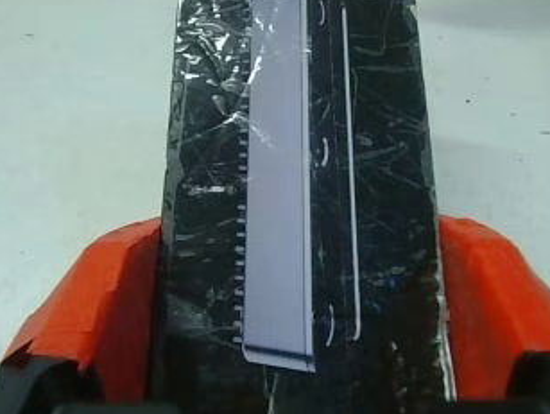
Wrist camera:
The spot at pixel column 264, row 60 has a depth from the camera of 14 centimetres.
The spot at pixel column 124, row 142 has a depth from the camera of 20 centimetres.
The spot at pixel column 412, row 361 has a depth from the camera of 10 centimetres.
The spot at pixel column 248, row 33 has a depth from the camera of 14 centimetres.
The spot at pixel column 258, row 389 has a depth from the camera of 10 centimetres.
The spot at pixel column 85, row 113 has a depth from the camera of 21 centimetres.
